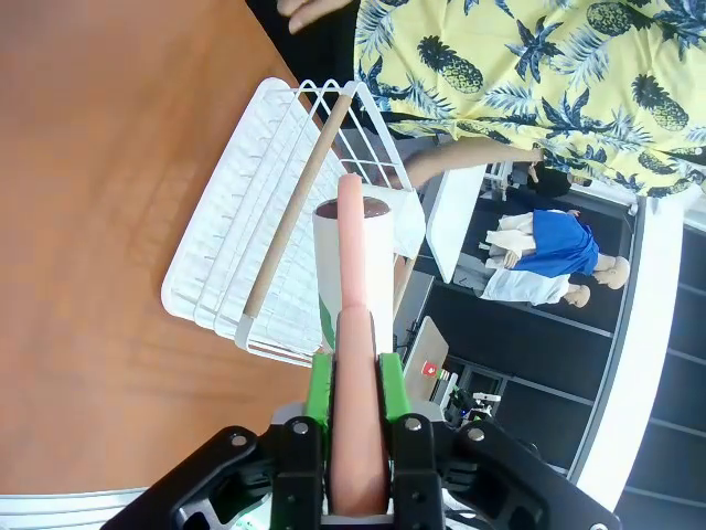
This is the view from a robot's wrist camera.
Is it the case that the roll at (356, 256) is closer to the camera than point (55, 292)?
yes
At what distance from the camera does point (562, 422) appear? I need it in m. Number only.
4.012
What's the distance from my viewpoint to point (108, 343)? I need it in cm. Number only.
35.1
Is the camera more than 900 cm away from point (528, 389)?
no
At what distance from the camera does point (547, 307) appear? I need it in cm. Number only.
443.3
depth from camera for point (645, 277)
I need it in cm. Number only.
394.5
